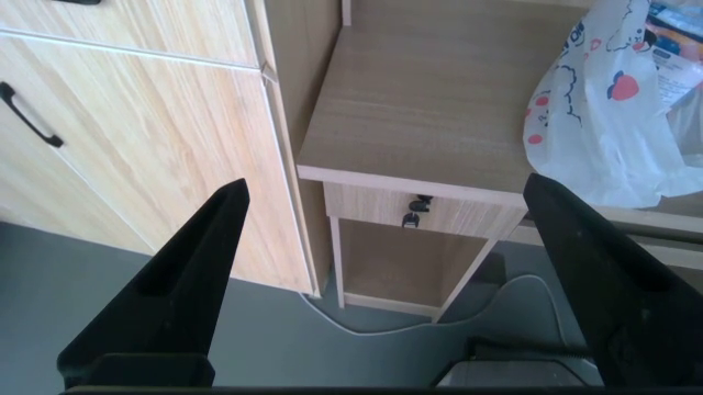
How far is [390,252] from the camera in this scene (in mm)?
1054

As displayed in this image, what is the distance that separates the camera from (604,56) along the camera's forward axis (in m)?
0.40

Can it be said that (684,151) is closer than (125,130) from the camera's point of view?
Yes

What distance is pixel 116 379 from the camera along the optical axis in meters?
0.07

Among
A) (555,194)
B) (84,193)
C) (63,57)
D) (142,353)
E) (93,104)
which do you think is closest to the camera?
(142,353)

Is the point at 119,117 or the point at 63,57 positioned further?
the point at 119,117

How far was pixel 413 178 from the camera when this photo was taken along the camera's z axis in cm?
46.5

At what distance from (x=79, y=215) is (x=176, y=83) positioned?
708mm

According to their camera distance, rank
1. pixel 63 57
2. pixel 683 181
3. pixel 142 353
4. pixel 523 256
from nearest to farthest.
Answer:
pixel 142 353
pixel 683 181
pixel 63 57
pixel 523 256

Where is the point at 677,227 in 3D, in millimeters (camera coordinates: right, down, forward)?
(418, 28, 459)

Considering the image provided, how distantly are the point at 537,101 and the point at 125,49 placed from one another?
536 millimetres

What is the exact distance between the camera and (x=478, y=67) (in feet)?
1.96

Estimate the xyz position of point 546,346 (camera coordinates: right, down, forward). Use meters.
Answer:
(0.563, 0.400, 1.029)

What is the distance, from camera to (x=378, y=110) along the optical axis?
0.54m

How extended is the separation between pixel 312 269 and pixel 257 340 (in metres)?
0.32

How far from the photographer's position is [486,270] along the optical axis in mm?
1157

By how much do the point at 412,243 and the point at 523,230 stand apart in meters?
0.53

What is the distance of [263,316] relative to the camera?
108.9cm

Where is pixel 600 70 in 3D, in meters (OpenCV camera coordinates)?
(0.283, -0.151, 0.405)

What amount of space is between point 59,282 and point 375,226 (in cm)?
100.9

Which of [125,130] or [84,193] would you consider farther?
[84,193]

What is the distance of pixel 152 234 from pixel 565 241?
98.3cm

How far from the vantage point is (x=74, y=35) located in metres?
0.43
